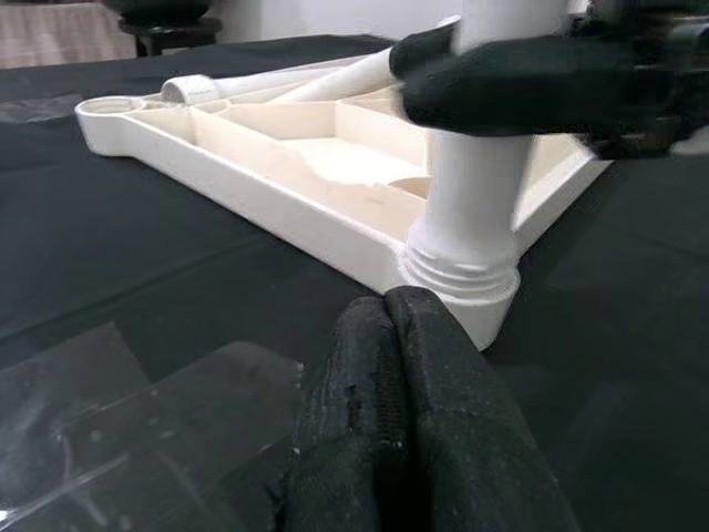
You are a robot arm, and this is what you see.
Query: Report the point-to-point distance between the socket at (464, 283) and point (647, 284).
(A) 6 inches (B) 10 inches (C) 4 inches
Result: (A)
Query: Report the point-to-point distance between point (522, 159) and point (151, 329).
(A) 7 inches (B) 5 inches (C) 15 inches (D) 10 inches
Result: (A)
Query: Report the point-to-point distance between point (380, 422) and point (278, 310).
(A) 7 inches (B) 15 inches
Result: (A)
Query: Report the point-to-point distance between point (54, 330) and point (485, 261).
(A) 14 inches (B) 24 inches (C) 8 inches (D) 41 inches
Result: (C)
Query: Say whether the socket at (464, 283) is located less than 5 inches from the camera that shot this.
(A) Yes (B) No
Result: (B)
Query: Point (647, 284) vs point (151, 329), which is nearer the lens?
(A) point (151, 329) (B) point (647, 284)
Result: (A)
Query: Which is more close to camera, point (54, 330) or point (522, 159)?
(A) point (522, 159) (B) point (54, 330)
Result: (A)
